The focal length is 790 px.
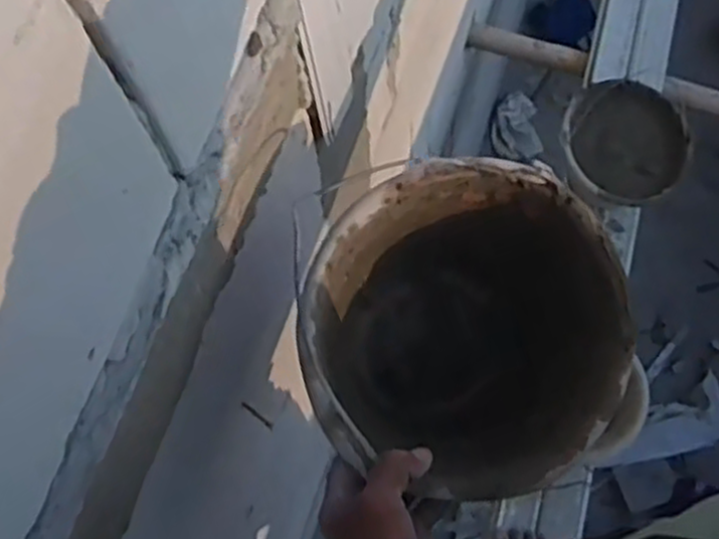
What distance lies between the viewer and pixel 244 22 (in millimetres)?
522

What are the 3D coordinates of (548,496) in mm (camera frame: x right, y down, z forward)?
(356, 427, 1476)

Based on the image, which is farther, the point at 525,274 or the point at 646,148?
the point at 646,148

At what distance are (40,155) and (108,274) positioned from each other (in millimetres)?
111

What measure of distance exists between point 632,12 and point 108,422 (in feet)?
5.719

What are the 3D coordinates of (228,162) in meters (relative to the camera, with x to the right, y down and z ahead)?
(-0.086, -0.071, 0.530)

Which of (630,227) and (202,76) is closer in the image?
(202,76)

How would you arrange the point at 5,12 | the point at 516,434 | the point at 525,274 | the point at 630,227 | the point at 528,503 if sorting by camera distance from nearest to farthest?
1. the point at 5,12
2. the point at 516,434
3. the point at 525,274
4. the point at 528,503
5. the point at 630,227

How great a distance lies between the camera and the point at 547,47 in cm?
185.2

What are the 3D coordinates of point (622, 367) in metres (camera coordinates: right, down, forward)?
(0.194, 0.072, 0.575)

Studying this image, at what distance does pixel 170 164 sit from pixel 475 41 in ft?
4.909

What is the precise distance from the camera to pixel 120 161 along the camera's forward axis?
0.416 metres

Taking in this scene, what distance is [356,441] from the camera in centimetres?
54.2

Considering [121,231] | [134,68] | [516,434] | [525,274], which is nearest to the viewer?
[134,68]

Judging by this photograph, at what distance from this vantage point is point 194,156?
0.502 meters

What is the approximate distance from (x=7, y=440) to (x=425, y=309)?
41.0 centimetres

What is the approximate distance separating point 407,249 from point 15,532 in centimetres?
40.5

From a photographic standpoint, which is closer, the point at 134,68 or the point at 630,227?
the point at 134,68

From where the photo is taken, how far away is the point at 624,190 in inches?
59.96

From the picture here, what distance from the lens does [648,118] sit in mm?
1554

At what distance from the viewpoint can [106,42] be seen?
0.369 metres

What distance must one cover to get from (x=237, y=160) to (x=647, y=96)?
1.248 metres

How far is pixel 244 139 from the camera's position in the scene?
0.544m
